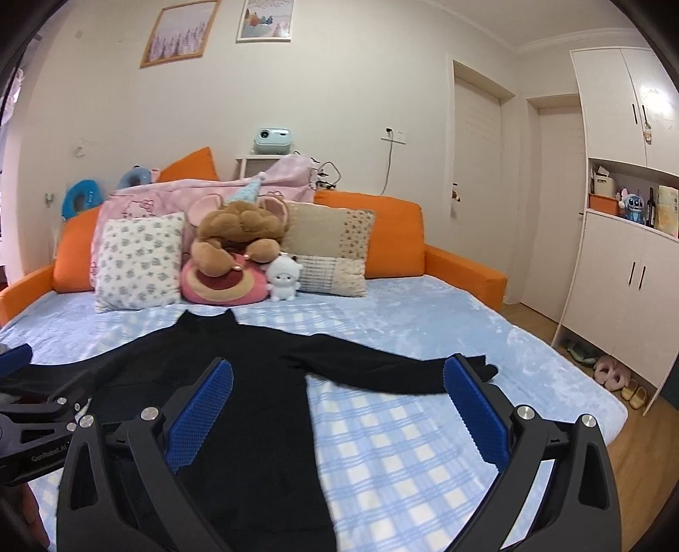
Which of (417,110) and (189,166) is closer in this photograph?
(189,166)

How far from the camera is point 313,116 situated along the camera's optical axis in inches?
49.06

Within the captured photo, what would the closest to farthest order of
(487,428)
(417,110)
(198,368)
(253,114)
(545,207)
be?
(487,428) < (198,368) < (253,114) < (417,110) < (545,207)

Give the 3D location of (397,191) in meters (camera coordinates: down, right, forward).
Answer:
(-0.564, 0.359, 1.524)

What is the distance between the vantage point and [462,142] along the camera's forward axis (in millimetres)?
1701

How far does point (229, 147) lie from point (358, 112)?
0.768 m

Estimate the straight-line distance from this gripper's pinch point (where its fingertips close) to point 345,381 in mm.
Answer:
406

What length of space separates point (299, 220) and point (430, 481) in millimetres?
946

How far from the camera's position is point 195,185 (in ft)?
3.209

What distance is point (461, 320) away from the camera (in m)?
0.786

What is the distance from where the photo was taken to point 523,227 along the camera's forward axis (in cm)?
196.5

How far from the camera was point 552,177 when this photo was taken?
1712mm

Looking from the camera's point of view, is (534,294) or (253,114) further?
(534,294)

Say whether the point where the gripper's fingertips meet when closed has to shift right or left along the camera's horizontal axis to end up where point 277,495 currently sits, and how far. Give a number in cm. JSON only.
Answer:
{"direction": "left", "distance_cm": 8.4}

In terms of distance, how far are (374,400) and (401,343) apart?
0.756 feet

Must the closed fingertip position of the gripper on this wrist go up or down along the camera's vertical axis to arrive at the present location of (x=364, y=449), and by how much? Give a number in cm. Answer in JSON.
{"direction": "down", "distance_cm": 22.9}

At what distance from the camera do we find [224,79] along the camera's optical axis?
102.8cm

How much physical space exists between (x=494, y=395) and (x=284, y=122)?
1.510 meters

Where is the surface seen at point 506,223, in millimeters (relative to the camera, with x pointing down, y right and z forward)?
(-566, 1585, 2070)

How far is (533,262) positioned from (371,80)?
7.245 feet

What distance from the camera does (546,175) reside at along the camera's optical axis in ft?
5.835

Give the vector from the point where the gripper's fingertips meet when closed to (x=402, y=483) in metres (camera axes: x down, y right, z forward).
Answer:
(0.255, 0.089, 0.158)

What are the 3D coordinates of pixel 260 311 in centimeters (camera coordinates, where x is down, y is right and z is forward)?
(9.4, -26.0, 82.0)

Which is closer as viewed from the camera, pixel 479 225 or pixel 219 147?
pixel 219 147

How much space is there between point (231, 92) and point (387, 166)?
1.032 metres

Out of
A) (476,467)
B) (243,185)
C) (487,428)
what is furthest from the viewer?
(243,185)

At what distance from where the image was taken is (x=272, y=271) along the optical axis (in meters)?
0.933
